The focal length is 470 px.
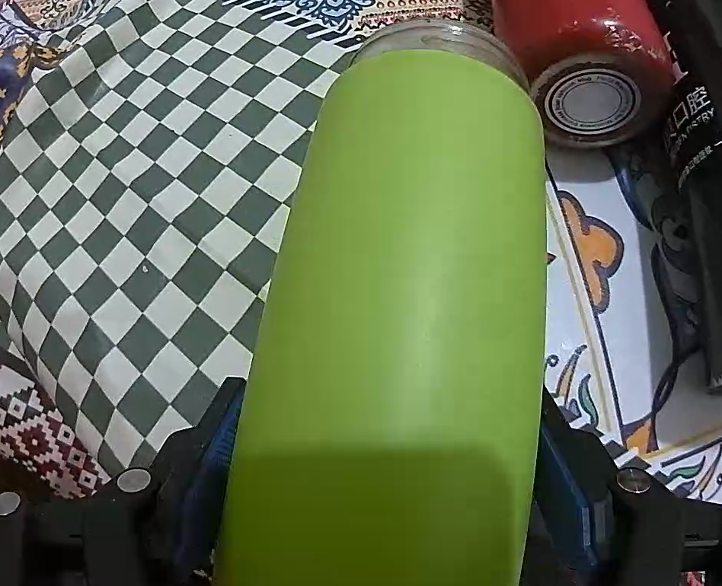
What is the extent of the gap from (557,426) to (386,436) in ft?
0.134

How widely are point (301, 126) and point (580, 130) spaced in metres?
0.100

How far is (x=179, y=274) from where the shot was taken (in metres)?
0.150

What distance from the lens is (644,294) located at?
13.6 cm

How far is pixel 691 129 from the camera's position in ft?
0.375

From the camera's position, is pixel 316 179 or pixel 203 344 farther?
pixel 203 344

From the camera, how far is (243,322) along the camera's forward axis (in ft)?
0.468

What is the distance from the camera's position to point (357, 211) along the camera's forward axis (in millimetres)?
88

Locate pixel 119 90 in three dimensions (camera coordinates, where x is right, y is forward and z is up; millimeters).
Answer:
(-114, 186, 93)

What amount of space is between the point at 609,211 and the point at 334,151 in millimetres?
104

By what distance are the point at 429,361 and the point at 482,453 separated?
0.70 inches

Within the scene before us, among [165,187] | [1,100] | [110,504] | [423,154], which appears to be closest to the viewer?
[110,504]

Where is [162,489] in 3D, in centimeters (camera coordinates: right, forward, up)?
(-3.5, 7.3, -3.5)

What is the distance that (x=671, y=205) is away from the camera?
14.5 centimetres

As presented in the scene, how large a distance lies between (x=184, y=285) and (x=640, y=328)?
149mm

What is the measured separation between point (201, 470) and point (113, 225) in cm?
11.6

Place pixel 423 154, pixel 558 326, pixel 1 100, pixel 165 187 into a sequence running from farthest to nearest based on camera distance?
pixel 1 100 > pixel 165 187 > pixel 558 326 > pixel 423 154

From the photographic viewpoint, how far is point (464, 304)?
80 mm

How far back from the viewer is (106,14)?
0.181m

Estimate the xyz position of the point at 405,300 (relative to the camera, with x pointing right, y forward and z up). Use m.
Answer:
(0.008, 0.080, -0.001)

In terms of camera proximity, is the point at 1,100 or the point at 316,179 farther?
the point at 1,100

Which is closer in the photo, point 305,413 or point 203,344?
point 305,413

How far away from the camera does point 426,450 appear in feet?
0.234
